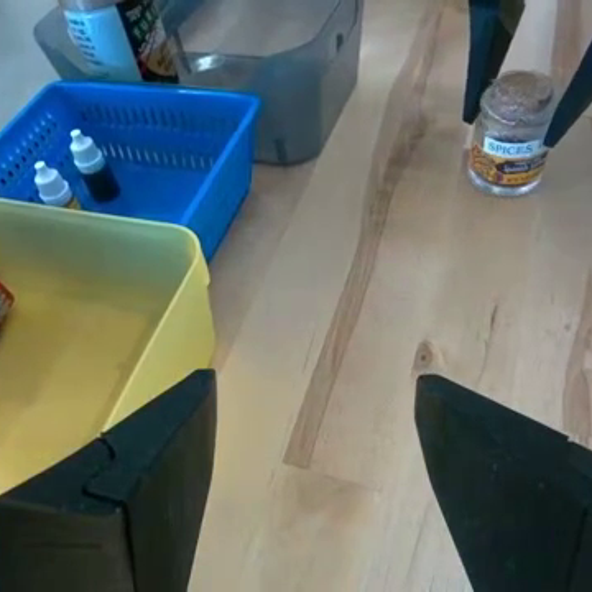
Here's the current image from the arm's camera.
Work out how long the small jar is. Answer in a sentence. I'd put the small jar at 0.064 m.
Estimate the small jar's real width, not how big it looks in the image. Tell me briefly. 0.034 m wide.
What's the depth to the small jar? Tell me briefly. Close to 0.280 m.
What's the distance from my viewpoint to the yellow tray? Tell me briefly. 0.289 m or so.
